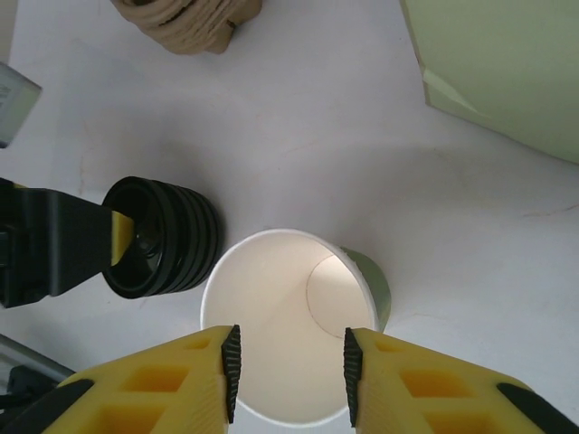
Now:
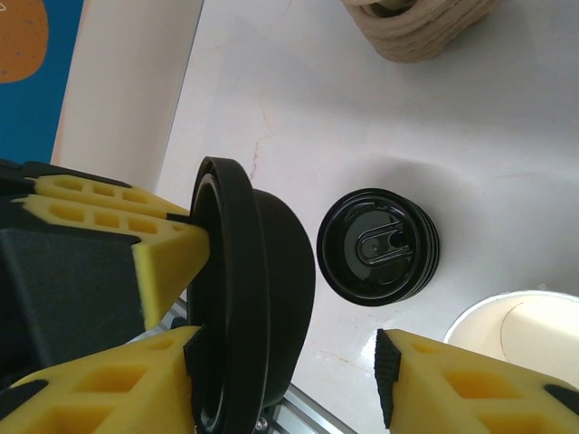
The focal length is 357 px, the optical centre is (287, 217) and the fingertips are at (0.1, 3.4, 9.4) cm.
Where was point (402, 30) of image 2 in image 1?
[158, 17]
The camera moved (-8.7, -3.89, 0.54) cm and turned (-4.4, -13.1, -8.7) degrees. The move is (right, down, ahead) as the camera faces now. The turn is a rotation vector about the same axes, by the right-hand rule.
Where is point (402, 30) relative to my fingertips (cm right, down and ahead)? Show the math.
Same point in image 1: (158, 17)
Lens distortion: small
Without the rotation = (158, 17) rotated by (4.4, 13.1, 8.7) degrees = (274, -22)
Disparity in x = 274 − 402 = -128 px
Pixels from centre = 274 − 287 = -13 px
Depth = (focal length × move right − pixels from centre × move ahead) ÷ disparity = (357 × (-8.7) − (-13) × 0.54) ÷ (-128) = (-3105.9 − (-7.02)) ÷ (-128) = -3098.88 ÷ (-128) = 24.2 cm
Right of the camera = (x − centre x) × depth ÷ focal length = (402 − 287) × 24.2 ÷ 357 = 7.8 cm
Down from the camera = (y − centre y) × depth ÷ focal length = (30 − 217) × 24.2 ÷ 357 = -12.7 cm
Offset = (right, down, depth) − fingertips = (7.8, -12.7, 24.2) − (0.1, 3.4, 9.4) = (7.7, -16.1, 14.8) cm
Is that point where the fingertips would close? no
